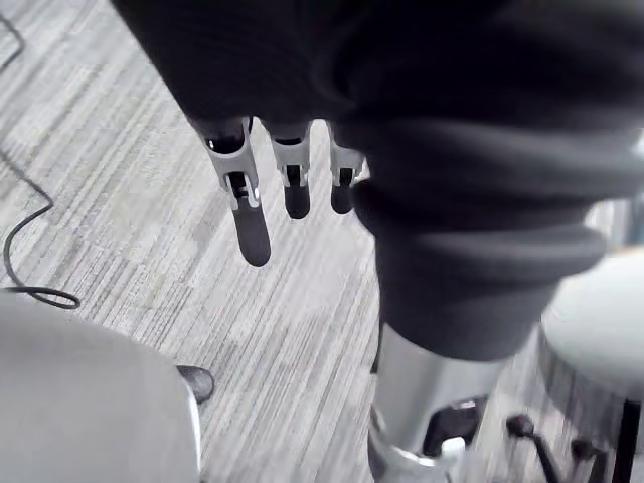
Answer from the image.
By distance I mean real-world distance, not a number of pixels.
The spot at (21, 445) is how far from the spot at (449, 260)?
=> 17.2 centimeters
How far does the camera sit from the spot at (21, 445)?
=> 11.8 centimeters
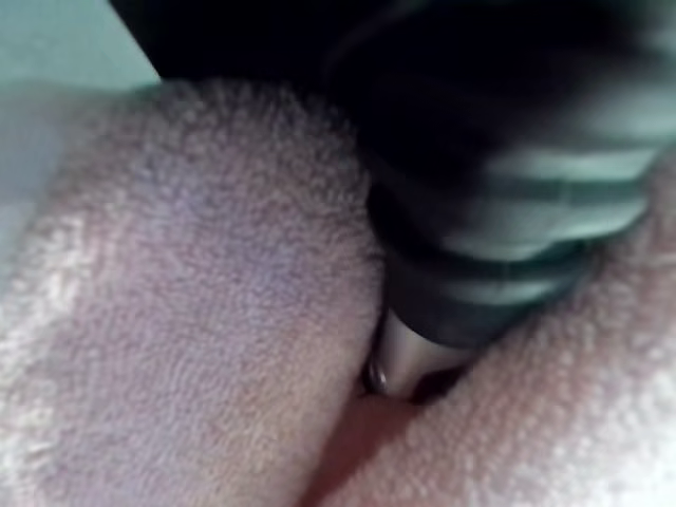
The spot at (186, 408) is how far from the spot at (652, 354)?
=> 12.8 centimeters
How far does the camera sit from the spot at (618, 408)?
=> 8.1 centimeters
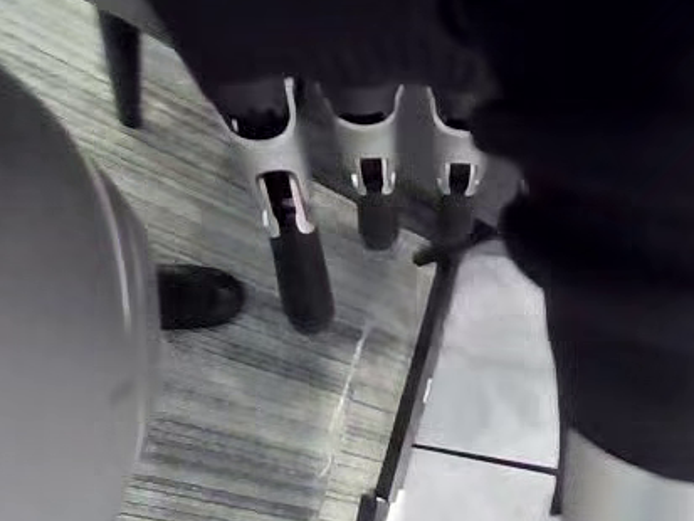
The spot at (257, 498) is how far from the spot at (583, 431)?
=> 58.6 centimeters
How far does the camera sit from the spot at (451, 296)?
=> 71.8 centimeters
